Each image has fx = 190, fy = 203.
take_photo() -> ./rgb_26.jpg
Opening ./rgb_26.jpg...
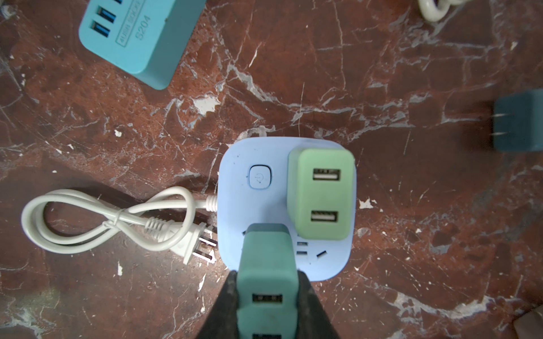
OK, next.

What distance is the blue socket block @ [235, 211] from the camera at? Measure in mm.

137 millimetres

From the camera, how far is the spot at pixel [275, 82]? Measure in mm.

158 millimetres

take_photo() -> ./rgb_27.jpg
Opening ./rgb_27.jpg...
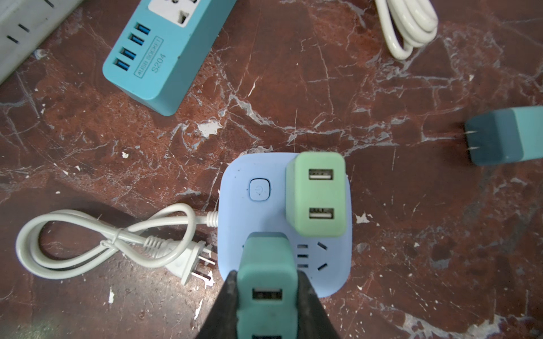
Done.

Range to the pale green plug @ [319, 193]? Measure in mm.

95 millimetres

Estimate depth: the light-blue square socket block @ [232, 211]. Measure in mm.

140 millimetres

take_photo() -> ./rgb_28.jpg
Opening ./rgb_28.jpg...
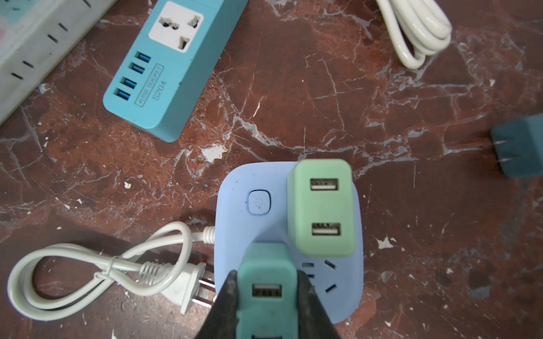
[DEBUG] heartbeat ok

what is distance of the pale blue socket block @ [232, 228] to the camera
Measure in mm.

125 millimetres

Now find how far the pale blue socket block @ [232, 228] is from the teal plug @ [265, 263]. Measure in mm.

48 millimetres

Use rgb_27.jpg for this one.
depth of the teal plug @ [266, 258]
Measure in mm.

87 millimetres

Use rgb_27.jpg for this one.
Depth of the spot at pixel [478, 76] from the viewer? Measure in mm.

183 millimetres

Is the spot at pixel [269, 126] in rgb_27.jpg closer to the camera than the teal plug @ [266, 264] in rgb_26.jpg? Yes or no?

no

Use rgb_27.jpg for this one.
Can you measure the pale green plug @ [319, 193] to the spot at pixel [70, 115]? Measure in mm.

227 millimetres

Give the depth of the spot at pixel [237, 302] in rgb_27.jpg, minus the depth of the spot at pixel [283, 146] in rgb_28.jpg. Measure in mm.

-90 millimetres

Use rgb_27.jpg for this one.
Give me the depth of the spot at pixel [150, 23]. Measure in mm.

151 millimetres

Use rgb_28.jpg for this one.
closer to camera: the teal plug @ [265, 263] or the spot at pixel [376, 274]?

the teal plug @ [265, 263]

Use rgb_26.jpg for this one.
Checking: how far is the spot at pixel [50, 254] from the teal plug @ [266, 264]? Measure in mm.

216 millimetres

